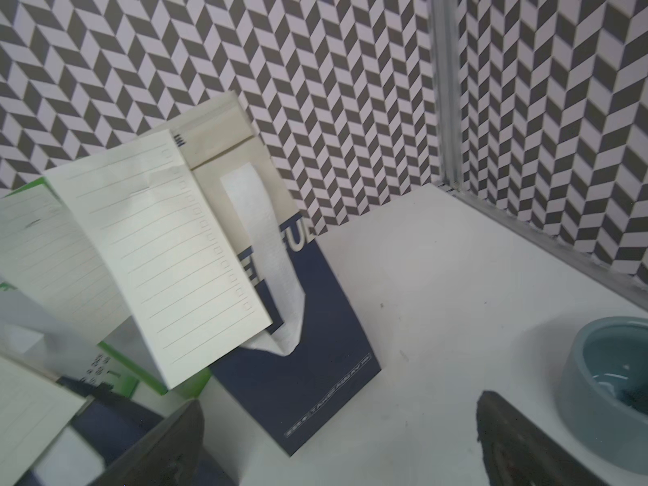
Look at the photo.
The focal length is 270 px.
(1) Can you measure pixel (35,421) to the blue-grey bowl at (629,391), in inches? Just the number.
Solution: 16.2
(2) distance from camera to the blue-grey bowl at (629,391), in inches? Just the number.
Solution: 8.0
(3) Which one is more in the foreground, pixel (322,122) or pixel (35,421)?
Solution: pixel (35,421)
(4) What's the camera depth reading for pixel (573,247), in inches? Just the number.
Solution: 14.6
